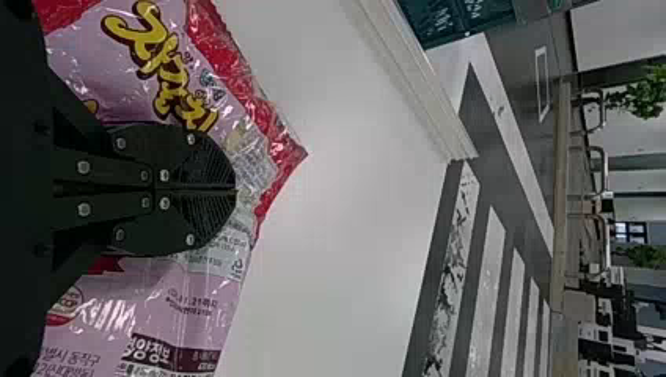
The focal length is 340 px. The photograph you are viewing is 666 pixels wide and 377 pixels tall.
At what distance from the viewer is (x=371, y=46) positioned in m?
0.36

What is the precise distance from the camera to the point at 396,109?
1.305 feet

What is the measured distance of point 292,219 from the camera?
10.66 inches

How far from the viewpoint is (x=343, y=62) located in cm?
32.1

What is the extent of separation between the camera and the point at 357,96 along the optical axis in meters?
0.34

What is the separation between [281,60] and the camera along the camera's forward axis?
0.27 m

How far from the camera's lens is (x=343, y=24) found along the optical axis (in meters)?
0.32

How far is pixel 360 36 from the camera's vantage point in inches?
13.51
